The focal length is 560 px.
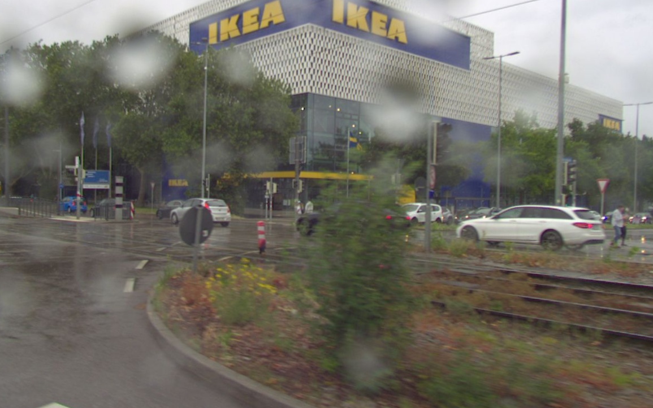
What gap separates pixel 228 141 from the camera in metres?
51.6

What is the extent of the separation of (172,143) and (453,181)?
29.7 m

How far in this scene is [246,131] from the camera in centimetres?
5367

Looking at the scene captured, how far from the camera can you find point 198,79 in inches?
2112

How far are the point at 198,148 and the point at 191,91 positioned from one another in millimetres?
7443

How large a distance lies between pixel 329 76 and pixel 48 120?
119 feet

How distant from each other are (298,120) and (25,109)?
30.6m

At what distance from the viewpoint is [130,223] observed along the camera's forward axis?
3003 cm

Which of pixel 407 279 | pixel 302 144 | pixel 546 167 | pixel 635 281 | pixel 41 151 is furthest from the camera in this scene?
pixel 546 167

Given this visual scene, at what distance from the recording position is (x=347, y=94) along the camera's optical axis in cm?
7884

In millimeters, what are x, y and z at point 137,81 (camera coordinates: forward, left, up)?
(60579, 21121, 13335)

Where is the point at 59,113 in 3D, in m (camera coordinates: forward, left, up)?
(61.46, 30.87, 10.23)

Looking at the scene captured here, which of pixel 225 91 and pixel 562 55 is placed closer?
pixel 562 55

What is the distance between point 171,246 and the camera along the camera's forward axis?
652 inches

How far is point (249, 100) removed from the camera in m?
53.7

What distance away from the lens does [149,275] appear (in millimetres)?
10119

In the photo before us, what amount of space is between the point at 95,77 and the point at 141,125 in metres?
8.59

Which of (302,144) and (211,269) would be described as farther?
(302,144)

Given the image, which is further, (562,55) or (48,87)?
(48,87)

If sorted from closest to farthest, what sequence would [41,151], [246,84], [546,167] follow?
[246,84]
[41,151]
[546,167]

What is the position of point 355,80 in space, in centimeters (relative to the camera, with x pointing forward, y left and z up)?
(7996, -378, 1684)

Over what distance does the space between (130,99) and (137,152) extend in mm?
5882

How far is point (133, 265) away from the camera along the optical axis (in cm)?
1162
